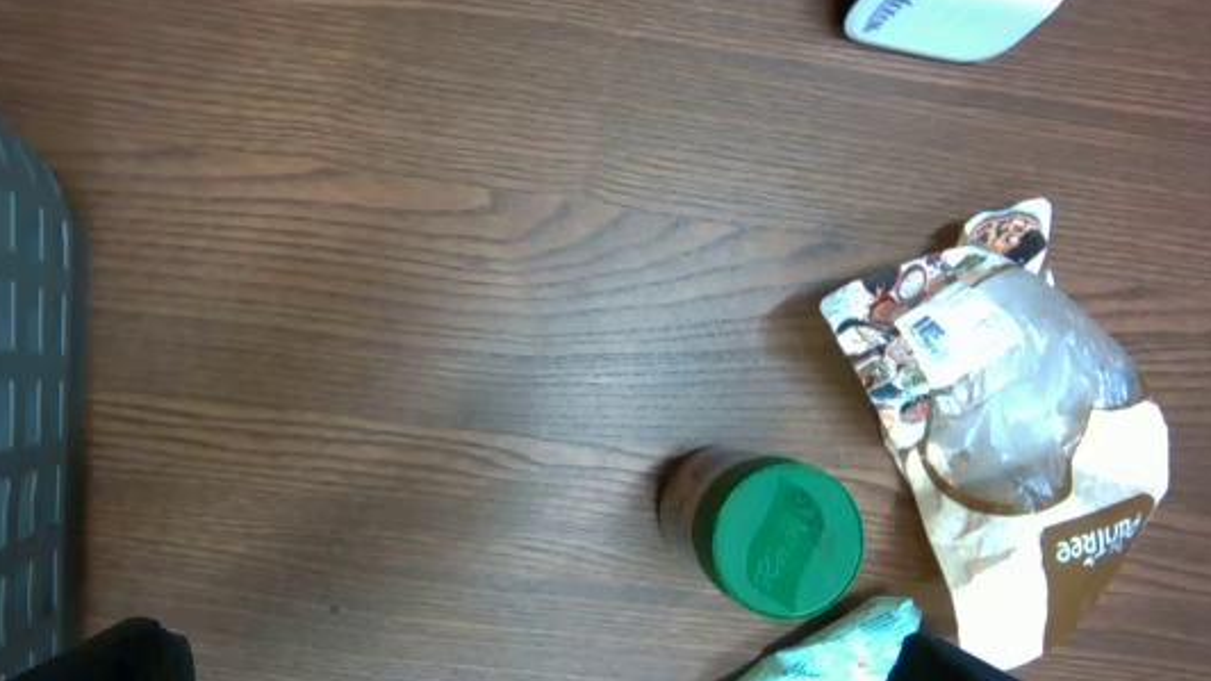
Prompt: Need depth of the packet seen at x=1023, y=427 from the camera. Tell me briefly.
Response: About 359 millimetres.

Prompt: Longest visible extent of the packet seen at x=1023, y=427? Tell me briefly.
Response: Around 185 millimetres long.

